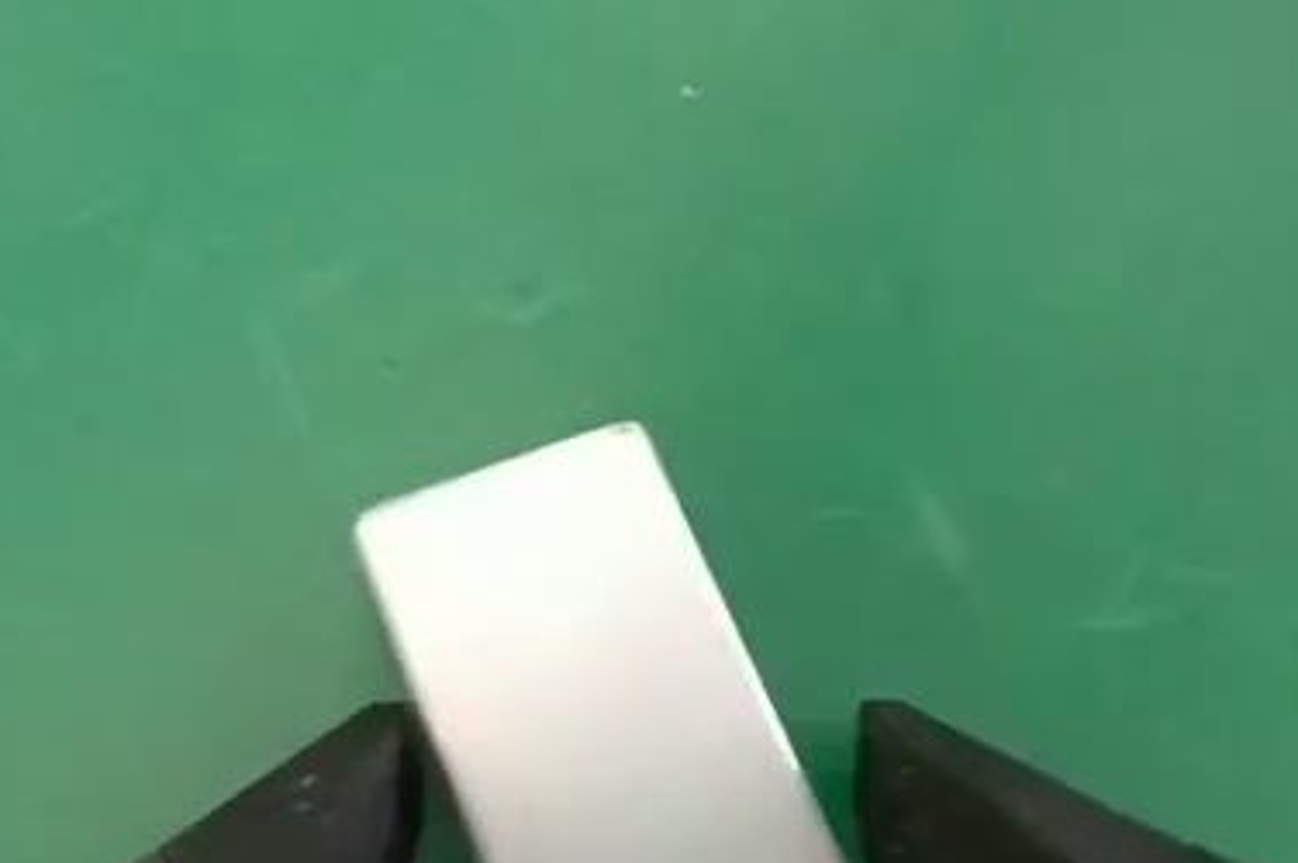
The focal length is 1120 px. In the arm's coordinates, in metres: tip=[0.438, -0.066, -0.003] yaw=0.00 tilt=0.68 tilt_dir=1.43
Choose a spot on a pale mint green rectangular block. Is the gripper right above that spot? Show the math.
Pale mint green rectangular block: pixel (640, 788)
Where the gripper would land: (627, 768)
Error right in the image ≈ -0.002 m
Error up in the image ≈ -0.004 m
Image right, in the arm's axes = (cos(yaw), sin(yaw)) = (cos(0.00), sin(0.00)) = (1.000, 0.000)
Image up, in the arm's axes = (-sin(yaw), cos(yaw)) = (0.000, 1.000)
Move = error right × image right + error up × image up = -0.002 × (1.000, 0.000) + (-0.004) × (0.000, 1.000) = (-0.002, -0.004) m
New position = tip + move = (0.438, -0.066) + (-0.002, -0.004) = (0.436, -0.070) m
Length of the move = √((-0.002)² + (-0.004)²) = 0.004 m
Lined up (within 0.02 m)? 0.004 < 0.02, so yes
